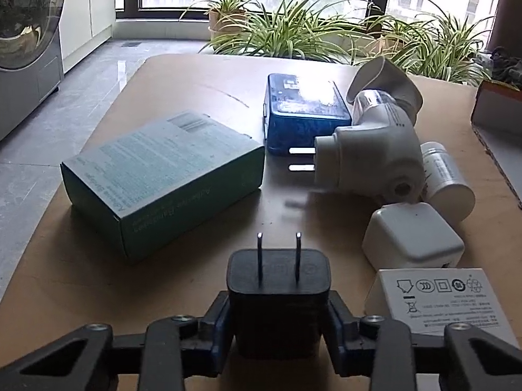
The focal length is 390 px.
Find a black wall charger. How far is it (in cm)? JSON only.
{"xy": [278, 299], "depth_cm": 12.4}
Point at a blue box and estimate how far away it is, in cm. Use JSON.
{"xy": [304, 109], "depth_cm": 26.8}
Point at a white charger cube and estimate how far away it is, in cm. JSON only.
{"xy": [412, 241], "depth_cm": 18.1}
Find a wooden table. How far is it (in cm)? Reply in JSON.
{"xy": [196, 83], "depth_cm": 37.2}
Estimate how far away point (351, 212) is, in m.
0.238
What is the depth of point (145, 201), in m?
0.178
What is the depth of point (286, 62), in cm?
44.9
